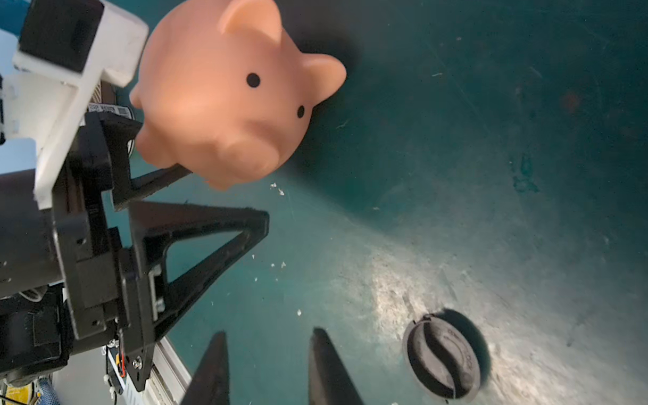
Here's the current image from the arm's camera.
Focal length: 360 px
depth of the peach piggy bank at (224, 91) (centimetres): 17
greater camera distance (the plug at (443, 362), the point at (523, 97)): plug at (443, 362)
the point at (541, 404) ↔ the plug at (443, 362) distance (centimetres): 4
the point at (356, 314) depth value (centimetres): 23
